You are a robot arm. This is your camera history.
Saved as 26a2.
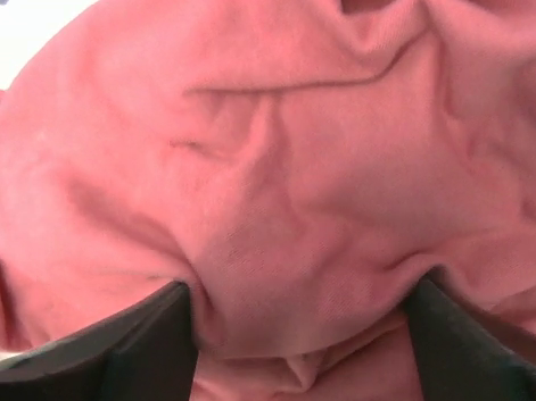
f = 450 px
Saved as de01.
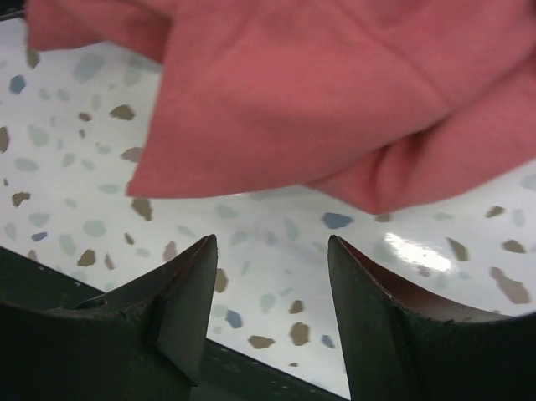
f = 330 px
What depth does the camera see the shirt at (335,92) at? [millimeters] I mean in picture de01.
149
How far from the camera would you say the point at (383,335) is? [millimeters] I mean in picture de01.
77
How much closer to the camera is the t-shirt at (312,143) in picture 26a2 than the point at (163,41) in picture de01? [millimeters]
52
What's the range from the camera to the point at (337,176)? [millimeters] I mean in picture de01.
194
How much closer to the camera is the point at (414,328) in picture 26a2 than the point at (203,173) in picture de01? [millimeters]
63
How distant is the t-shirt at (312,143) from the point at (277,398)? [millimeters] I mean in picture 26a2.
82
